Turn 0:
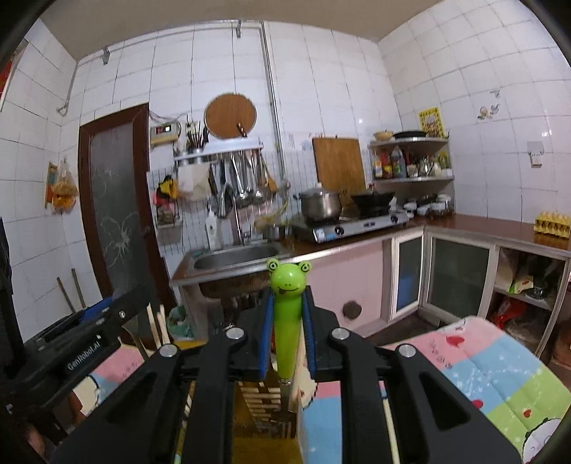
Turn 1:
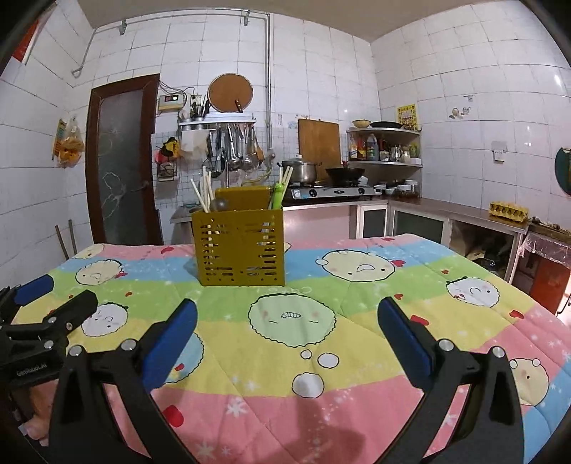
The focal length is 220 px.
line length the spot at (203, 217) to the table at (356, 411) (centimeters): 33.0
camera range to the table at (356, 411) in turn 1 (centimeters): 12.9
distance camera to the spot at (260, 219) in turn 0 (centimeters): 146.7
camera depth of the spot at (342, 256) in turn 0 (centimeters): 114.2
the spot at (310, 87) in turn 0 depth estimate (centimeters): 149.8
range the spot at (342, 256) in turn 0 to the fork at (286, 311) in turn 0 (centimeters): 107.5
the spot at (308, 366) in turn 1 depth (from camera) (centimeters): 18.8
